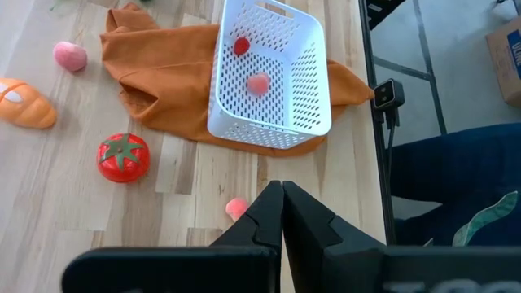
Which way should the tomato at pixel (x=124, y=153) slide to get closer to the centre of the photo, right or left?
Right
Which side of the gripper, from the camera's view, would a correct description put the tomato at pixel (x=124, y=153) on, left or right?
Left
